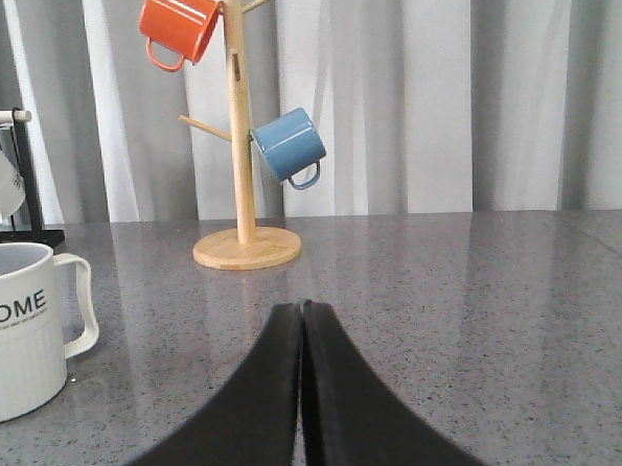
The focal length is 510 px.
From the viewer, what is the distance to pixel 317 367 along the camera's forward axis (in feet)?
0.28

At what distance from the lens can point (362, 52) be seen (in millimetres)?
707

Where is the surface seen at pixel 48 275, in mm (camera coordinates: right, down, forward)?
(-175, 28, 343)

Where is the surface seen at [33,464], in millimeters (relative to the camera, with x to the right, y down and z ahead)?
(-156, 130, 293)

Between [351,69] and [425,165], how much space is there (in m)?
0.17

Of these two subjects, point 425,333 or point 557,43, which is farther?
point 557,43

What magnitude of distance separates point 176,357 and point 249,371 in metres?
0.34

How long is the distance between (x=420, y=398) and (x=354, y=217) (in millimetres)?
435

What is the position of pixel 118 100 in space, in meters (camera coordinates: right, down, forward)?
(-0.280, -0.192, 0.741)

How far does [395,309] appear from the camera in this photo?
18.40 inches

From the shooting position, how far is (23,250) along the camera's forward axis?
1.223 ft

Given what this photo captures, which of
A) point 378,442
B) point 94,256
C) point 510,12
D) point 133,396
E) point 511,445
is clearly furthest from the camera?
point 510,12

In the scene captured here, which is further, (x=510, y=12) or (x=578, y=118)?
(x=578, y=118)

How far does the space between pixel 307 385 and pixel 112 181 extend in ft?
2.46

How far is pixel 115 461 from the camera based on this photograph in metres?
0.29

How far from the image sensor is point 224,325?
0.45m

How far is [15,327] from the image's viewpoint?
12.56 inches

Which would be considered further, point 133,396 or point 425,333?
point 425,333

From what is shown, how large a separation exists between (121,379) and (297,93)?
48.3cm

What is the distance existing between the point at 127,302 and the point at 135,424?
19.7cm

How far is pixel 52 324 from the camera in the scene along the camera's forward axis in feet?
1.14

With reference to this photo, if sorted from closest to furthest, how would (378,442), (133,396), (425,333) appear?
(378,442) → (133,396) → (425,333)

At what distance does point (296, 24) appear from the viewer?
0.70m
